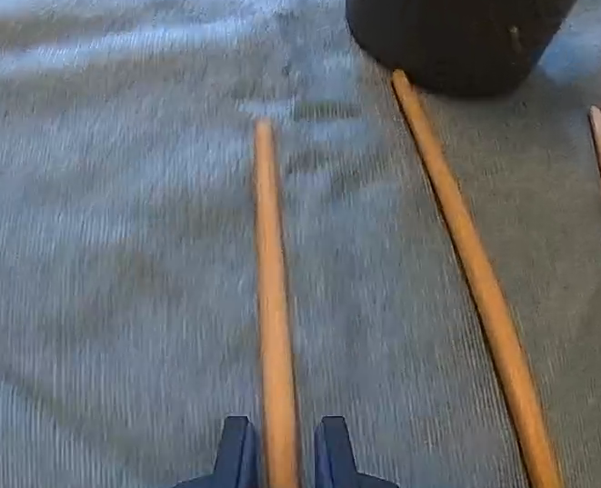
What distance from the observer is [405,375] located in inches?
5.39

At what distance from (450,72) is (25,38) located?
15.0 cm

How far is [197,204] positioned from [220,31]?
0.07 metres

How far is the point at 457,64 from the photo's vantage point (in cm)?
16.9

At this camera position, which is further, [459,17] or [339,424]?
[459,17]

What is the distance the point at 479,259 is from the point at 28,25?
176 millimetres

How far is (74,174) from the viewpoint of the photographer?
0.15m

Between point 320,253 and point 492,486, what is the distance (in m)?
0.08

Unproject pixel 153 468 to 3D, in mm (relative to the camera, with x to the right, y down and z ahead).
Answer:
(-34, 52, 119)

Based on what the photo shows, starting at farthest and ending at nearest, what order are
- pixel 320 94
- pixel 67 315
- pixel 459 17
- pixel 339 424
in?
pixel 320 94, pixel 459 17, pixel 67 315, pixel 339 424

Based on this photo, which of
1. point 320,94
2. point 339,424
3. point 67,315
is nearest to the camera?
point 339,424

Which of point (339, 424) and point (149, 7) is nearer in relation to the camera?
point (339, 424)

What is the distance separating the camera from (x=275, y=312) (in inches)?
5.44

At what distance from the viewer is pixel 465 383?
137 mm

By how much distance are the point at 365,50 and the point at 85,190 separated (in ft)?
0.34

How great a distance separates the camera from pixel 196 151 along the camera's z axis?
0.16m

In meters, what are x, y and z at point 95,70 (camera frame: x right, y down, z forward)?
(-0.068, -0.059, 0.172)

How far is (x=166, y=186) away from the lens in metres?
0.15

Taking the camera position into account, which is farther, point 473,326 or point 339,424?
point 473,326

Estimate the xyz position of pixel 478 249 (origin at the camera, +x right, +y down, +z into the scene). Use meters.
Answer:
(0.050, 0.001, 0.151)

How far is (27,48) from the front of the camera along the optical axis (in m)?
0.17

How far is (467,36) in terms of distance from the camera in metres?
0.16

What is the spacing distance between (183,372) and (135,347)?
0.045 ft
